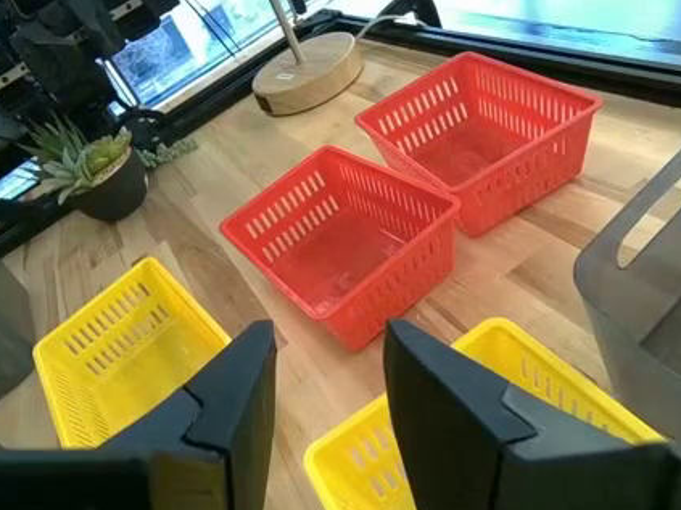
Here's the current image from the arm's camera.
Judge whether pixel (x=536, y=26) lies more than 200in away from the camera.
Nope.
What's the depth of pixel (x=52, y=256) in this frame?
23.8in.
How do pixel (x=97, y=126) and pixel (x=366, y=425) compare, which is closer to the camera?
Pixel (x=366, y=425).
